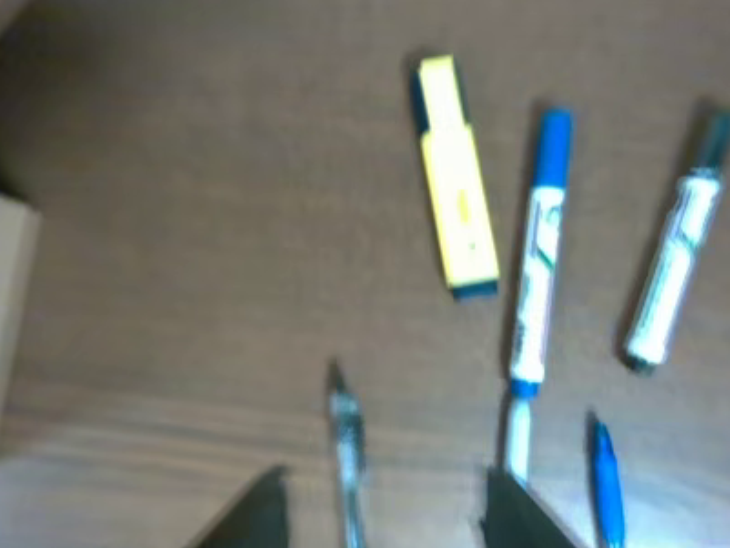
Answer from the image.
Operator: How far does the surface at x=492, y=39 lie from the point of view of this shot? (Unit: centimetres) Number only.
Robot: 30
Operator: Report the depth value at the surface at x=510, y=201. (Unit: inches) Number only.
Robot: 12
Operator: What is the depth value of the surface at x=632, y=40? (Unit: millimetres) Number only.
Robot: 302
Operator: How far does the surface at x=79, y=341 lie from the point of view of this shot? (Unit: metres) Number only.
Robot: 0.30
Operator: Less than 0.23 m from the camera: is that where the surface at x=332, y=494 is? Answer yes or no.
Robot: No.
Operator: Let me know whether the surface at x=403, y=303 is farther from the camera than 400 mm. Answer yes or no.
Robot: No.
